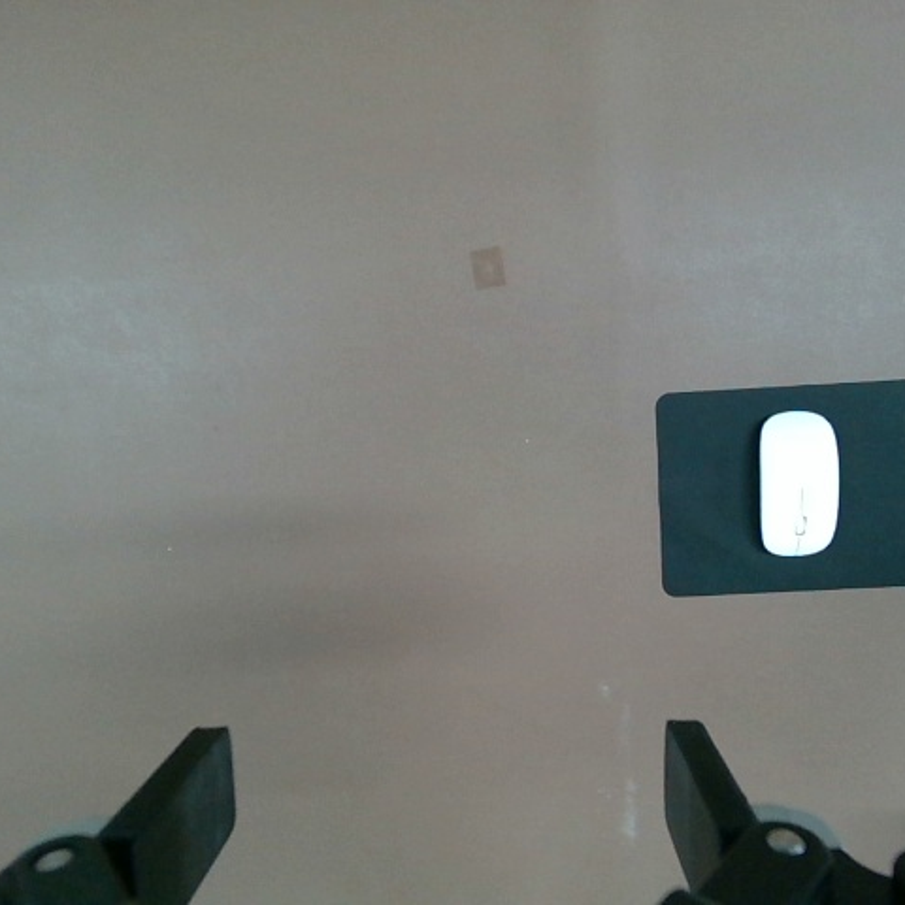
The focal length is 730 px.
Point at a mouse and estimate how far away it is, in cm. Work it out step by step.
Location: (800, 451)
Edge pixels: (799, 411), (799, 555)
Apparent span = 555 - 411 = 144 px
Actual span ~ 11.1 cm
Depth = focal length * actual span / apparent span = 730 * 11.1 / 144 = 56.3 cm
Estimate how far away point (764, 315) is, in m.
0.556
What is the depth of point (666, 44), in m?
0.536
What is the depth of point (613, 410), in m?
0.570
